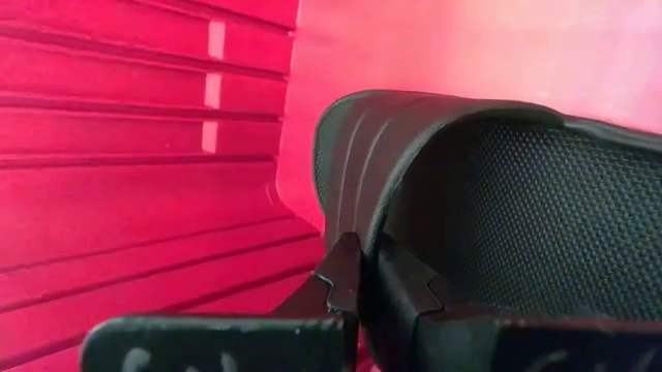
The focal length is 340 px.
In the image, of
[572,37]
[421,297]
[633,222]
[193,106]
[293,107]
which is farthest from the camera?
[293,107]

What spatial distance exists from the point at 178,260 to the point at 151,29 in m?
0.133

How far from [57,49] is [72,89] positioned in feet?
0.065

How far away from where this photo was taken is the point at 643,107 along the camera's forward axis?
0.399ft

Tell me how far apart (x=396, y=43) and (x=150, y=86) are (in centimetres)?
14.8

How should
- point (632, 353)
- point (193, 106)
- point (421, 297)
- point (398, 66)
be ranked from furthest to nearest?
point (193, 106), point (398, 66), point (421, 297), point (632, 353)

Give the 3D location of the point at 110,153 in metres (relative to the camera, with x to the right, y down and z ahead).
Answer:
(-0.132, -0.021, 0.196)

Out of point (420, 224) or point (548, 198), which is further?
point (420, 224)

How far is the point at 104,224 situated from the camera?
19.2 centimetres

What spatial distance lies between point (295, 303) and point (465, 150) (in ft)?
0.337

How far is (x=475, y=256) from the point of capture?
0.457 feet

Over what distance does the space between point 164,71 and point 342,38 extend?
11.2 cm

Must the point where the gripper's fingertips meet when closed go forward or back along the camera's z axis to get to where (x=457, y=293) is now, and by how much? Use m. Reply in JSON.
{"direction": "back", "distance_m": 0.044}

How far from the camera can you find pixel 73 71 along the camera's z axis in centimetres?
17.4

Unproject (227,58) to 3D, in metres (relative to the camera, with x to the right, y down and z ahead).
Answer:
(-0.071, -0.087, 0.222)

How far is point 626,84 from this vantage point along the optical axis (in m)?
0.125

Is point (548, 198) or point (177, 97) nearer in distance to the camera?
point (548, 198)

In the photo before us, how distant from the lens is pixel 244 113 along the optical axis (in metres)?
0.241

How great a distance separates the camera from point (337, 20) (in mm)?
218

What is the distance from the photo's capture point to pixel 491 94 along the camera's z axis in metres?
0.163

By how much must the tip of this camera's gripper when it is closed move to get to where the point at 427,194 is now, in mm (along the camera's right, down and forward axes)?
(30, -17, 35)

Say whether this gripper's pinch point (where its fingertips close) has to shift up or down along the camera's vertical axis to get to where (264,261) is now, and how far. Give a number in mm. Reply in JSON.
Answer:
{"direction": "down", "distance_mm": 25}

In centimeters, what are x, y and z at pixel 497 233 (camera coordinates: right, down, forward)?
(6.6, 1.8, 13.4)

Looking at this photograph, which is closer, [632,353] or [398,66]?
[632,353]

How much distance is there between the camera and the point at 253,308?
170mm

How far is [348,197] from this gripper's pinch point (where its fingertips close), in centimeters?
2.1

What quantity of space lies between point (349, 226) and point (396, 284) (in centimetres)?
4.3
